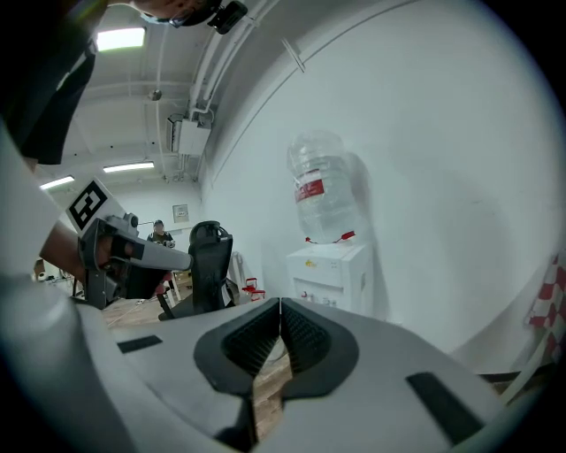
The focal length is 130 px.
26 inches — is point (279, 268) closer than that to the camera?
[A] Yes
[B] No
[B]
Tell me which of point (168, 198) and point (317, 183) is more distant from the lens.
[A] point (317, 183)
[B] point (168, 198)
[B]
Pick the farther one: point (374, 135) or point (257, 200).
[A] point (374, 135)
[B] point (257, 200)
[B]
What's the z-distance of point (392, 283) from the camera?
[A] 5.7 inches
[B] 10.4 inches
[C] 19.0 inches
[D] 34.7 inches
[C]
